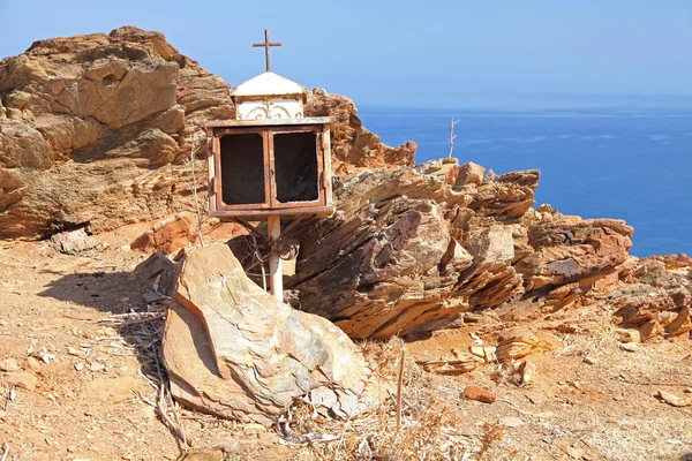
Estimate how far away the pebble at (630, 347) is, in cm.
1162.9
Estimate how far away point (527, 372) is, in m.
10.40
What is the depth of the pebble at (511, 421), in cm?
886.7
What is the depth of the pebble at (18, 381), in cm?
747.3
